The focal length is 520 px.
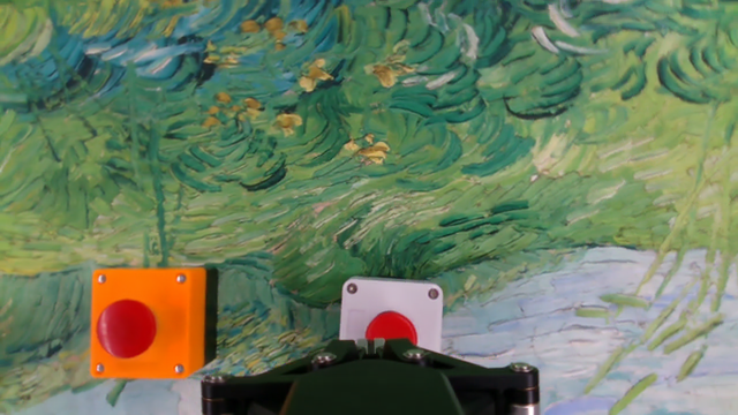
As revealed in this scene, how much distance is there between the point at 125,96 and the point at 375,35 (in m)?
0.223

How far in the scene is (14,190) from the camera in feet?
1.481

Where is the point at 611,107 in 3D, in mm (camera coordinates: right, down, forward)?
(201, -90, 441)

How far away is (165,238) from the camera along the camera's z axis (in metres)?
0.445

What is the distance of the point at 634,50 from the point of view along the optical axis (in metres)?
0.443

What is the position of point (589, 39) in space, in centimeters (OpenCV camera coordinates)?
(18.4, -14.9, 44.4)

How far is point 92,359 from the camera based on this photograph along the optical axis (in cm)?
37.7

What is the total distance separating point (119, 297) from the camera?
1.239 feet

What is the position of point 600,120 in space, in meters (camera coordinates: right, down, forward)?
(0.191, -0.080, 0.440)

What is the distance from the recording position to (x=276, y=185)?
1.462 feet

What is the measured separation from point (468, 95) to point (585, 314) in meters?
0.207

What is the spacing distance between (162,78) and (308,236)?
0.617 feet

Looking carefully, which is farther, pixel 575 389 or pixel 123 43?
pixel 123 43

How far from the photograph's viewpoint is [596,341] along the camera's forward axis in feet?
1.407

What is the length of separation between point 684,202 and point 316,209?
30.7cm

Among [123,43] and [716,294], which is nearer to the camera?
[716,294]

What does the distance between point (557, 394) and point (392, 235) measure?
187 millimetres

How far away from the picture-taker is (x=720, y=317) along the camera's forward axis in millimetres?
426

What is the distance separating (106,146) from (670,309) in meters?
0.493

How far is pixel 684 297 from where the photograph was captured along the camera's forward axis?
428mm
